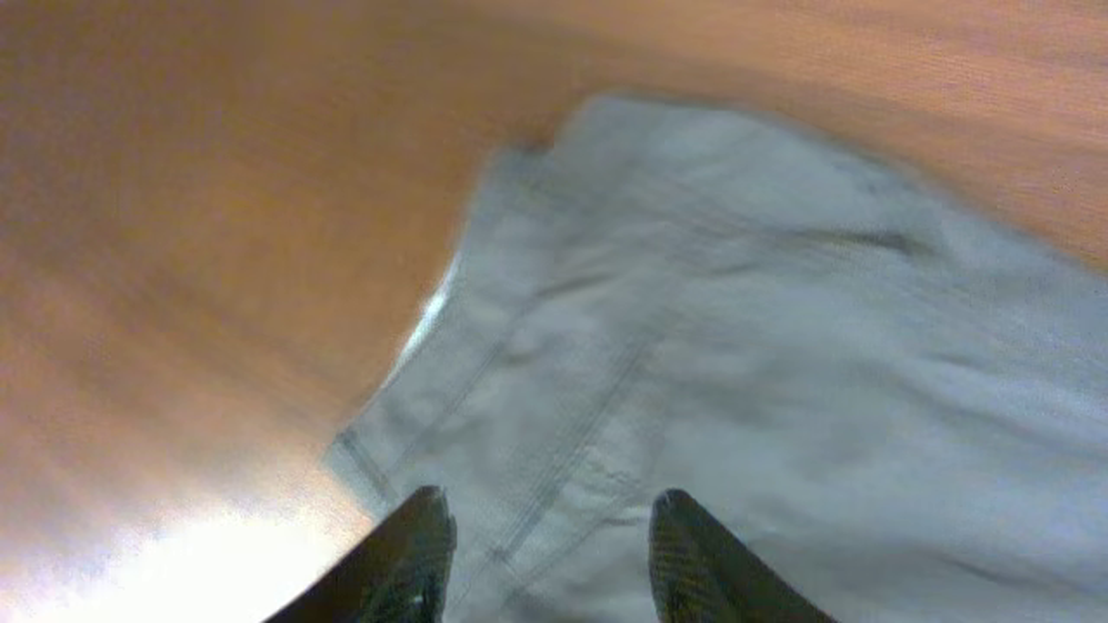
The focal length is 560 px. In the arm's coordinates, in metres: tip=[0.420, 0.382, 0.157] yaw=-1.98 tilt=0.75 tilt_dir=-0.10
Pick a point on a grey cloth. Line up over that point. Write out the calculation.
Grey cloth: at (740, 327)
Going straight down, the gripper lands at: (653, 487)
Gap right in the image ≈ 0.042 m
Gap up in the image ≈ 0.069 m
Image right, in the arm's axes = (cos(yaw), sin(yaw)) = (cos(-1.98), sin(-1.98)) = (-0.398, -0.917)
Image up, in the arm's axes = (-sin(yaw), cos(yaw)) = (0.917, -0.398)
Move = gap right × image right + gap up × image up = 0.042 × (-0.398, -0.917) + 0.069 × (0.917, -0.398) = (0.047, -0.066) m
Target = tip + move = (0.420, 0.382) + (0.047, -0.066) = (0.467, 0.316) m
Distance to move = √(0.047² + (-0.066)²) = 0.081 m
Lined up before moving (within 0.02 m)? 0.081 ≥ 0.02, so no
